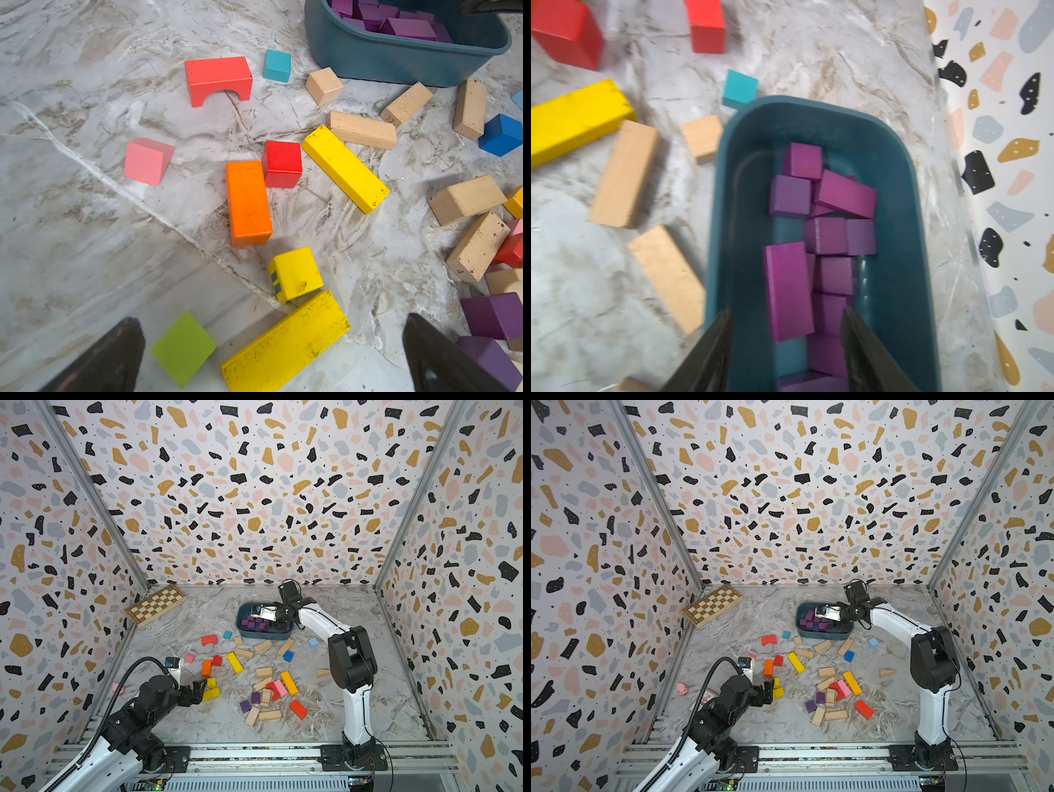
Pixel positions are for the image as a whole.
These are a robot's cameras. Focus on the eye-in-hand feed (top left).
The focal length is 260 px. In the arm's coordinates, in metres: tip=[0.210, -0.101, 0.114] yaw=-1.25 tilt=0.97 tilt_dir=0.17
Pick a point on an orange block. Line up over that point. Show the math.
Orange block: at (248, 203)
Going straight down, the gripper lands at: (243, 326)
Gap right in the picture ≈ -0.004 m
Gap up in the picture ≈ 0.074 m
Picture right, in the arm's axes = (cos(yaw), sin(yaw)) = (cos(-1.25), sin(-1.25)) = (0.315, -0.949)
Picture up, in the arm's axes = (-sin(yaw), cos(yaw)) = (0.949, 0.315)
Move = gap right · picture right + gap up · picture up = -0.004 · (0.315, -0.949) + 0.074 · (0.949, 0.315) = (0.069, 0.027) m
New position = tip + move = (0.210, -0.101) + (0.069, 0.027) = (0.279, -0.074) m
Distance to move = √(0.069² + 0.027²) = 0.074 m
Lined up before moving (within 0.02 m)? 0.074 ≥ 0.02, so no
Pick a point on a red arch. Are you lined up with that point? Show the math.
Red arch: at (217, 79)
Going straight down, the gripper lands at: (243, 326)
Gap right in the picture ≈ -0.036 m
Gap up in the picture ≈ 0.183 m
Picture right, in the arm's axes = (cos(yaw), sin(yaw)) = (cos(-1.25), sin(-1.25)) = (0.315, -0.949)
Picture up, in the arm's axes = (-sin(yaw), cos(yaw)) = (0.949, 0.315)
Move = gap right · picture right + gap up · picture up = -0.036 · (0.315, -0.949) + 0.183 · (0.949, 0.315) = (0.162, 0.092) m
New position = tip + move = (0.210, -0.101) + (0.162, 0.092) = (0.372, -0.009) m
Distance to move = √(0.162² + 0.092²) = 0.186 m
Lined up (within 0.02 m)? 0.186 ≥ 0.02, so no
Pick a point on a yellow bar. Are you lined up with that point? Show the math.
Yellow bar: at (345, 168)
Going straight down, the gripper lands at: (243, 326)
Gap right in the picture ≈ 0.085 m
Gap up in the picture ≈ 0.119 m
Picture right, in the arm's axes = (cos(yaw), sin(yaw)) = (cos(-1.25), sin(-1.25)) = (0.315, -0.949)
Picture up, in the arm's axes = (-sin(yaw), cos(yaw)) = (0.949, 0.315)
Move = gap right · picture right + gap up · picture up = 0.085 · (0.315, -0.949) + 0.119 · (0.949, 0.315) = (0.140, -0.043) m
New position = tip + move = (0.210, -0.101) + (0.140, -0.043) = (0.350, -0.144) m
Distance to move = √(0.140² + (-0.043)²) = 0.146 m
Lined up (within 0.02 m)? 0.146 ≥ 0.02, so no
